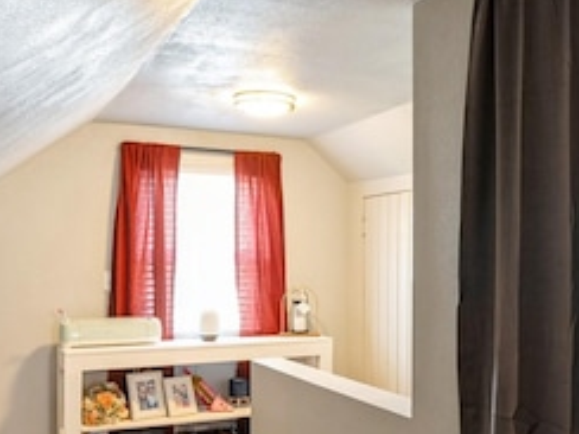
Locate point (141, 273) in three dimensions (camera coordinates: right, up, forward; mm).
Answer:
(-831, -344, 4220)

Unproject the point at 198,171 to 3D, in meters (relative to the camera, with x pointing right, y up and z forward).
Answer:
(-0.54, 0.27, 4.52)

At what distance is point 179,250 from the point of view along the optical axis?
4458mm

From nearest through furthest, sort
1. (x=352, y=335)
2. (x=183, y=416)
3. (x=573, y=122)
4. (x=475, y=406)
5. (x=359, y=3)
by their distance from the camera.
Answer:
(x=573, y=122) < (x=475, y=406) < (x=359, y=3) < (x=183, y=416) < (x=352, y=335)

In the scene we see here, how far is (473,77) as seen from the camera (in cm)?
179

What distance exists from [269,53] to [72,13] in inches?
62.6

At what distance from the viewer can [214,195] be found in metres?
4.56

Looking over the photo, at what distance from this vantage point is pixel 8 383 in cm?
403

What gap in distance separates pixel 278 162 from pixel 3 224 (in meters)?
1.61

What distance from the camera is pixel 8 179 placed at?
4108mm

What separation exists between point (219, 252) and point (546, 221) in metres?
3.18

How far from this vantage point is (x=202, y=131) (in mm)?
4469

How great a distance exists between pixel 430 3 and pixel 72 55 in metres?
1.03

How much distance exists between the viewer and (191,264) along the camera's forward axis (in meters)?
4.48

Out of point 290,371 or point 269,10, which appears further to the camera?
point 290,371

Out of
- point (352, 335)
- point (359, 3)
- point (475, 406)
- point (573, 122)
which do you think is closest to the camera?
point (573, 122)

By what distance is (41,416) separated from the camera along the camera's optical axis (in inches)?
160

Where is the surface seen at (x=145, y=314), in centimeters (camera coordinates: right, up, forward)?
(-81, -58, 422)

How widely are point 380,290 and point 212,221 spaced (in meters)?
1.17

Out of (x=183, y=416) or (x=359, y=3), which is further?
(x=183, y=416)

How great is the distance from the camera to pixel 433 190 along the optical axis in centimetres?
198

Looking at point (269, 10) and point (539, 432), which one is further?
point (269, 10)

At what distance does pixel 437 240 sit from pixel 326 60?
115cm
